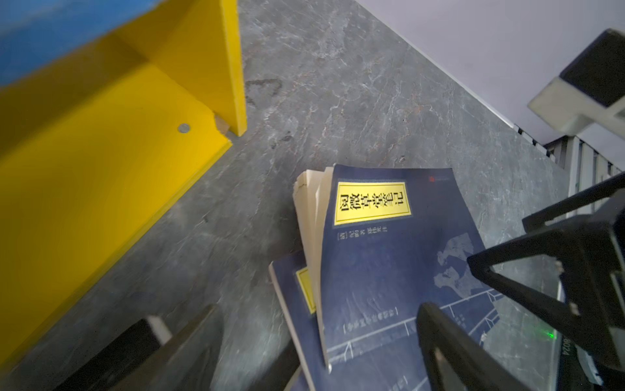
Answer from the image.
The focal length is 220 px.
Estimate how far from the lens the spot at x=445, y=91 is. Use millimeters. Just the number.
331

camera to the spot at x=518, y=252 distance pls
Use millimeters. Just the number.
128

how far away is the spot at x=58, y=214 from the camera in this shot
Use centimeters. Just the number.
16.0

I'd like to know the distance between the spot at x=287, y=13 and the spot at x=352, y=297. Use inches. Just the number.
13.4

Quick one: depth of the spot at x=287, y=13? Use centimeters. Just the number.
30.2

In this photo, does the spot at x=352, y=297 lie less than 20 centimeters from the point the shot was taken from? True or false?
true

